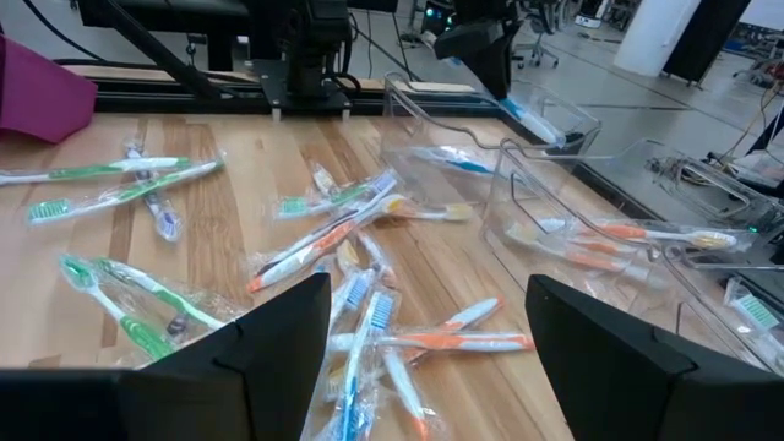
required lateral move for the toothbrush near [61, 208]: Left
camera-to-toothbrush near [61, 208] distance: 12.8 inches
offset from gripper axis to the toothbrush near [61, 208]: Left: 11.1 inches and down: 1.9 inches
